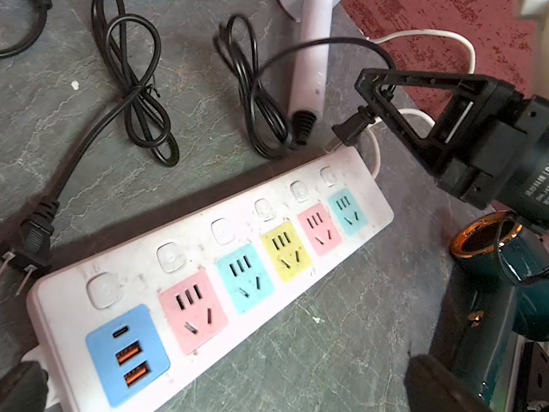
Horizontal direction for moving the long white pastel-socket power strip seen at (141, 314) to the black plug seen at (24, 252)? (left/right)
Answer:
left
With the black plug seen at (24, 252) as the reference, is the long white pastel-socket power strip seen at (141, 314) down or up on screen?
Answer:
down
